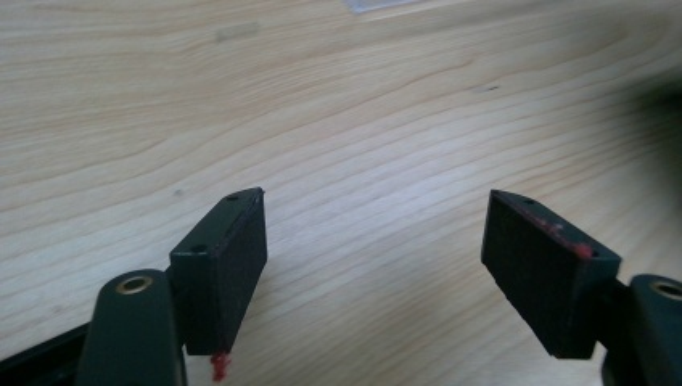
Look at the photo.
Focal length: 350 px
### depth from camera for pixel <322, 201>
About 13.1 cm.

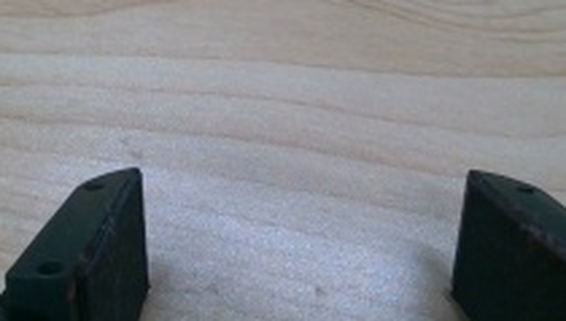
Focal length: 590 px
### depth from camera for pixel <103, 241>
About 7.0 cm.

